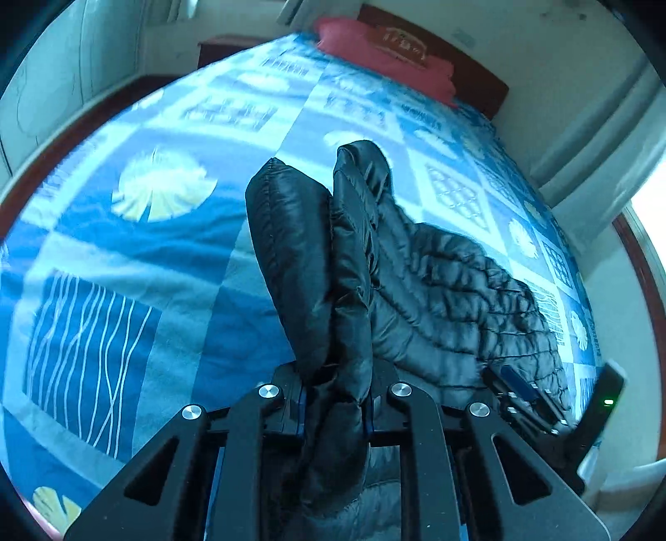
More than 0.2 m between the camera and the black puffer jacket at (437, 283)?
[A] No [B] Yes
B
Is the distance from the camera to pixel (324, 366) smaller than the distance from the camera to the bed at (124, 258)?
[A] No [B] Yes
B
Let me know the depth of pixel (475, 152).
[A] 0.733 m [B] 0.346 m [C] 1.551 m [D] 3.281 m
A
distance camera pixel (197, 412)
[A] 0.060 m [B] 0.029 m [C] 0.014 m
A
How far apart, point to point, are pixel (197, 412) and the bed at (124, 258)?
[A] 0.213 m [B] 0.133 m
A
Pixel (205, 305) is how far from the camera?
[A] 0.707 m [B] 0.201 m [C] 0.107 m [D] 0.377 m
B
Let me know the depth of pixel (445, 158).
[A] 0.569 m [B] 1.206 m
A
